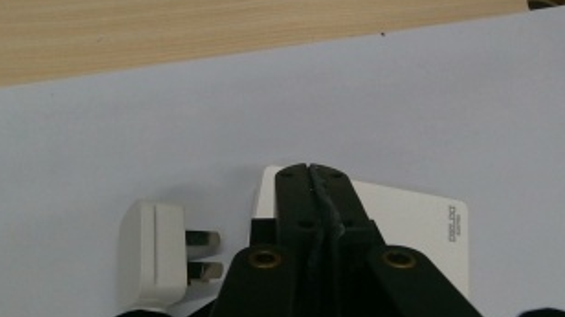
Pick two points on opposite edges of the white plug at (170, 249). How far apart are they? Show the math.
Physical span ≈ 3.3 cm
Edge pixels: (170, 206), (170, 303)
Span in pixels = 303 - 206 = 97 px
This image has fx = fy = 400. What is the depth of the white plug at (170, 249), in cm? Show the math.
Distance from the camera = focal length × physical span / span in pixels = 400 × 3.3 / 97 = 13.6 cm
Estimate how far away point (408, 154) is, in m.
0.195
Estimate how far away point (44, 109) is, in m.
0.181
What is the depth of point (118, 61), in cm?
19.9
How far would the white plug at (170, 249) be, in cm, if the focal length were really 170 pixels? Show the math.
Distance from the camera = focal length × physical span / span in pixels = 170 × 3.3 / 97 = 5.8 cm
